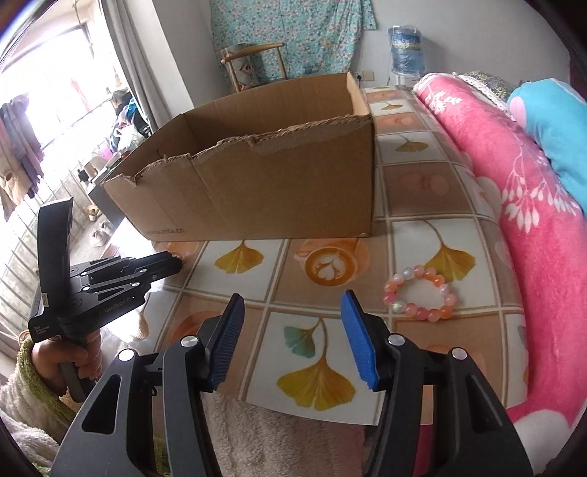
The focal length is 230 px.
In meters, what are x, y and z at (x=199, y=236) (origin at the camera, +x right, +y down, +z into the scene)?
(-0.104, -0.007, 0.239)

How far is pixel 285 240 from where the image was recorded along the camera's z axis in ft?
0.715

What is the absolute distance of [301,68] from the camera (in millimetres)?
1414

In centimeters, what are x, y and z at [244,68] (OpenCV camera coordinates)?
(-36.3, -135.8, 134.5)

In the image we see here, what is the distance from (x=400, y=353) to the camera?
0.226 ft

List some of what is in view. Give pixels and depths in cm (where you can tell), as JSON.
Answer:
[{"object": "table", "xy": [410, 183], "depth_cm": 22.4}, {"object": "fluffy white towel", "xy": [278, 440]}, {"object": "blue pillow", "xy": [557, 135]}, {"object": "pink blanket", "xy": [514, 191]}]

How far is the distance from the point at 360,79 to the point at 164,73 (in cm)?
150.0

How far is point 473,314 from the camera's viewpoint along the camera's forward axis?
0.120 meters

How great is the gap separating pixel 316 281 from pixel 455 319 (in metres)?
0.117

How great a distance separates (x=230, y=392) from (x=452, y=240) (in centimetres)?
22.1

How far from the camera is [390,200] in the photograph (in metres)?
0.217

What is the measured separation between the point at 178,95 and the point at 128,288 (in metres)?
1.709

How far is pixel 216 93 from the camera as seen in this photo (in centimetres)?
149.3

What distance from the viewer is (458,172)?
21.0 centimetres

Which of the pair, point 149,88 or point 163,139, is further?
point 149,88

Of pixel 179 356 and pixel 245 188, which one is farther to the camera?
pixel 245 188

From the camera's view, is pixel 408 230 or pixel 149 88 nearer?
pixel 408 230

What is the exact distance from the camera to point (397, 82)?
1191 millimetres
